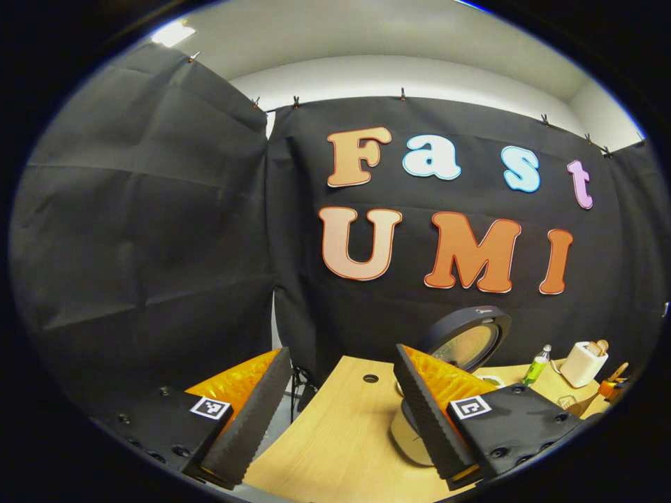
How far apart, point to point, are the surface at (418,254) and the surface at (210,320)?

0.795m.

How far does the surface at (208,325) sit from the surface at (169,334)?

0.167m.

The surface at (210,320) — depth?

0.650m.

How far away does the surface at (389,277) sit from the point where this was shot?

0.837m.

Tell me how far into the scene the surface at (304,220) sits, measured from the camera.

1.015m.

Compute the depth of the surface at (208,325) in camera coordinates.

0.637m.

When you look at this photo, can you tell me which of the two, the surface at (418,254) or the surface at (169,334), is positioned farther away from the camera that took it?

The surface at (418,254).

